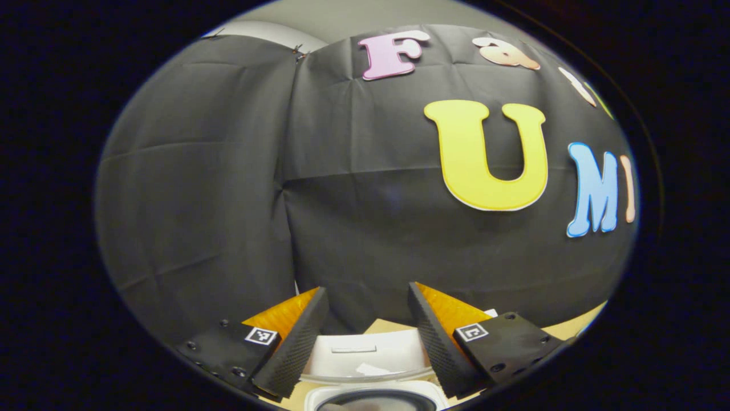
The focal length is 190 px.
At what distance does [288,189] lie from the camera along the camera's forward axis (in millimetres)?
629

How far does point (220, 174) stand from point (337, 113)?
0.456 metres

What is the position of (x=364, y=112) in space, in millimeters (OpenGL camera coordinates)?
(-3, 342, -510)

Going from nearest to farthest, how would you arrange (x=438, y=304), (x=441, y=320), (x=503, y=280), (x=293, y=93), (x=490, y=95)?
(x=441, y=320) → (x=438, y=304) → (x=490, y=95) → (x=503, y=280) → (x=293, y=93)

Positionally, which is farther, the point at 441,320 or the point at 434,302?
the point at 434,302

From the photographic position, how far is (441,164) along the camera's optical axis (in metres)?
0.435

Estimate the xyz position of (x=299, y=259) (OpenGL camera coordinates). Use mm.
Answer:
(-267, -240, -675)

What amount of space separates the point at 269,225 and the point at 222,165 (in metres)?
0.294

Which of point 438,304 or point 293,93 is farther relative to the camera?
point 293,93

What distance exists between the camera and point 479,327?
0.061 m

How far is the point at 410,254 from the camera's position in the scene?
50.6 centimetres

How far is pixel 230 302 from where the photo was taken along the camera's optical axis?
419 mm

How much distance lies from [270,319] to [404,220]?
45.1 centimetres

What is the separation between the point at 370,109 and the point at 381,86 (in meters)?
0.113

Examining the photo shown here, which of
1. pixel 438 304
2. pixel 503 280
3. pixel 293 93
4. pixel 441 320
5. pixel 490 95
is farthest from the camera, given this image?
pixel 293 93

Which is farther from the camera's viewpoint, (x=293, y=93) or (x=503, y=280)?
(x=293, y=93)

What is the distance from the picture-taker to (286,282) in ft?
2.034

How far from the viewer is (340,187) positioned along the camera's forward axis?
558 millimetres

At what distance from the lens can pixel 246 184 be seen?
1.684 feet

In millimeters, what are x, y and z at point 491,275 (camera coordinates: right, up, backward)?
(377, -231, -411)

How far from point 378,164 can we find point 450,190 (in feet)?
0.708

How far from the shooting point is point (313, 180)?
590 mm

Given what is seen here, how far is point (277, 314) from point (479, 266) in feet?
1.728
